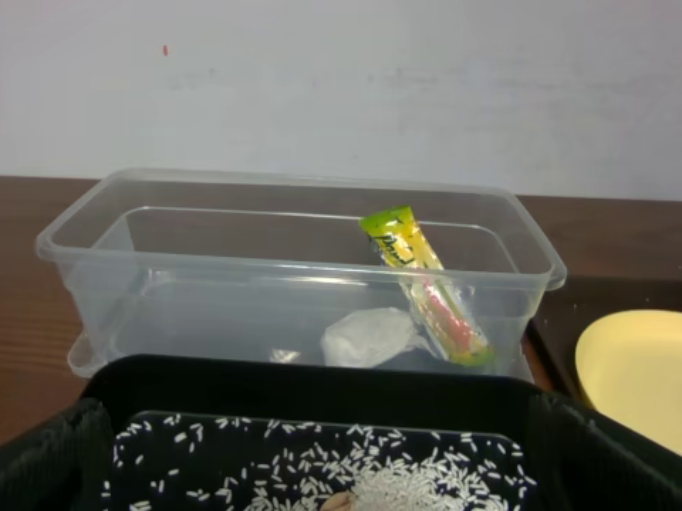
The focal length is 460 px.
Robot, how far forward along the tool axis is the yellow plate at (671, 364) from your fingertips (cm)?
Still 19.6 cm.

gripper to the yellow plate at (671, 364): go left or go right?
Right!

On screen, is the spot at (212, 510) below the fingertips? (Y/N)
Y.

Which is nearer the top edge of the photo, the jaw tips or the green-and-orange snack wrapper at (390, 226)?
The green-and-orange snack wrapper at (390, 226) is closer to the top edge than the jaw tips.

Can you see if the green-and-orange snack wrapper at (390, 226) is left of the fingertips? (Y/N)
N

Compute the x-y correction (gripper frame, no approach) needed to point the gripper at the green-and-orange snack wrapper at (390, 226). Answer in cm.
Move 5.5 cm right and 5.8 cm down.

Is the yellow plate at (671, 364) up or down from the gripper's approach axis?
You'd move down.

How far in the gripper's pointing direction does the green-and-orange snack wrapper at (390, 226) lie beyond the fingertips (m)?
0.246 m or so.

